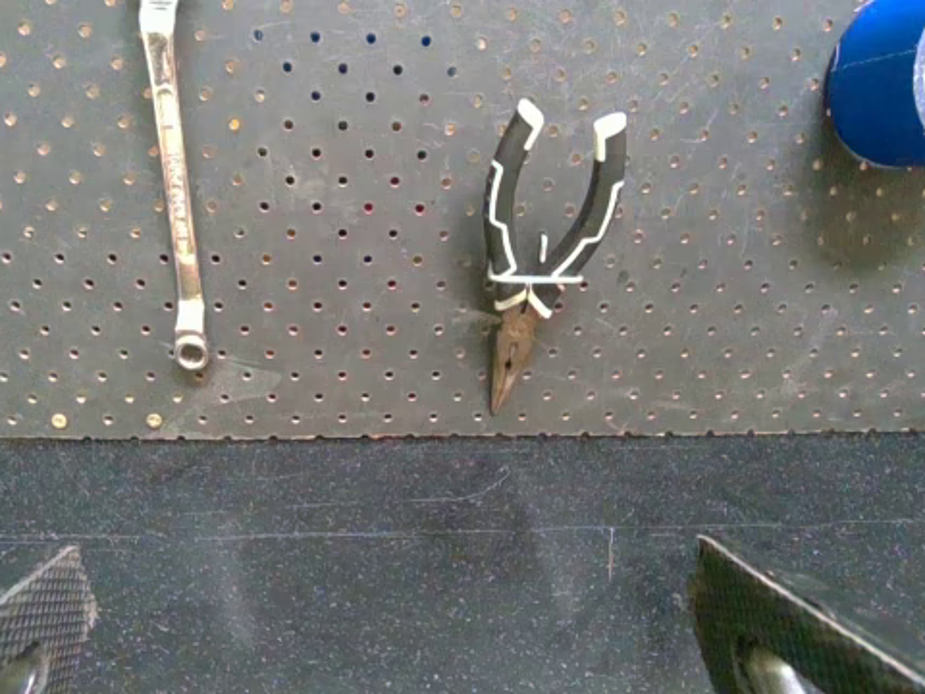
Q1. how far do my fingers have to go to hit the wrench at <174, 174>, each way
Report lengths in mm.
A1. 109 left, 16 up and 225 forward

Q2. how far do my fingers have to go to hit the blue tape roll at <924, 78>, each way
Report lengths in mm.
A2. 221 right, 59 up and 235 forward

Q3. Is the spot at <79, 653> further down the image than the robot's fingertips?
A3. yes

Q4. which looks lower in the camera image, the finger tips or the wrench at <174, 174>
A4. the finger tips

